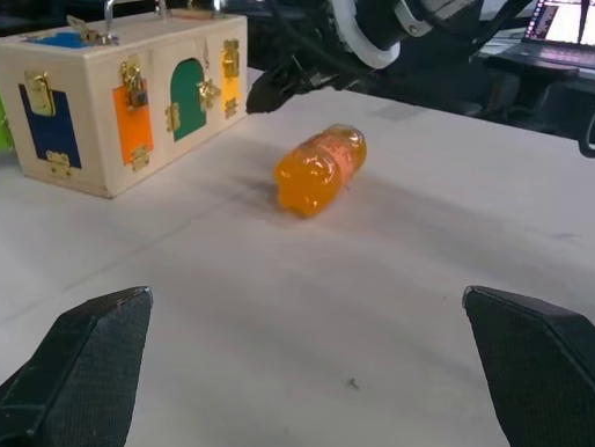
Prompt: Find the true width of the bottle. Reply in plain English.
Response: Best guess: 5.0 cm.

